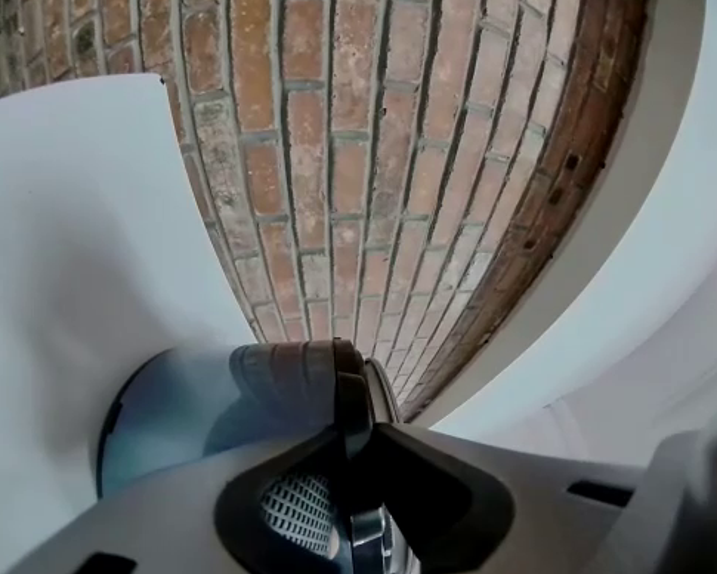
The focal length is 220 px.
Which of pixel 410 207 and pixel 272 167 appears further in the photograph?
pixel 410 207

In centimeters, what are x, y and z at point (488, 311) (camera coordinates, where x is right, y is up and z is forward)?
(36.8, -6.3, 57.9)

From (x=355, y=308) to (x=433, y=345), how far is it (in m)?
0.325

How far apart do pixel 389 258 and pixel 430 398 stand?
94.8 centimetres

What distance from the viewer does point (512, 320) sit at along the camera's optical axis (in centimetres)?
54.7

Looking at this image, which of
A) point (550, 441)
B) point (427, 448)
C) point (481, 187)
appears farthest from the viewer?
point (550, 441)

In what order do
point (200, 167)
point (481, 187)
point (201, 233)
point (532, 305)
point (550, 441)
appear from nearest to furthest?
1. point (200, 167)
2. point (201, 233)
3. point (481, 187)
4. point (532, 305)
5. point (550, 441)

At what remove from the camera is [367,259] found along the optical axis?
0.410 metres

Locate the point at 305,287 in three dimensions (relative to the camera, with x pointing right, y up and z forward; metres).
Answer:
(-0.104, -0.001, 0.432)

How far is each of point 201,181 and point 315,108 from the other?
182 millimetres

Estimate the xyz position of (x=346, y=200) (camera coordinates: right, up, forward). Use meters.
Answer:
(-0.018, 0.130, 0.330)

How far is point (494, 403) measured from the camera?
0.827m

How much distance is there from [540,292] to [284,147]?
1.952 ft

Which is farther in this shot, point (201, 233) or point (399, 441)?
point (201, 233)

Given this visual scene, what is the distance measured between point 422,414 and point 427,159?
4.101ft

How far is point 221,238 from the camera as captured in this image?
0.334 m

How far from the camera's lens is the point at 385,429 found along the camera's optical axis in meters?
0.087

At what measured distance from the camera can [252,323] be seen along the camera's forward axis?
1.566 ft

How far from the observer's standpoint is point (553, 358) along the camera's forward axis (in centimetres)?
55.4

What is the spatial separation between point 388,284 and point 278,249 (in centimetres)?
22.3

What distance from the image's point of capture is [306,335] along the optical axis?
534mm

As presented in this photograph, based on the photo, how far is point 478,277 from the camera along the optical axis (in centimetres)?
48.0

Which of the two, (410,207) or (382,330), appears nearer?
(410,207)
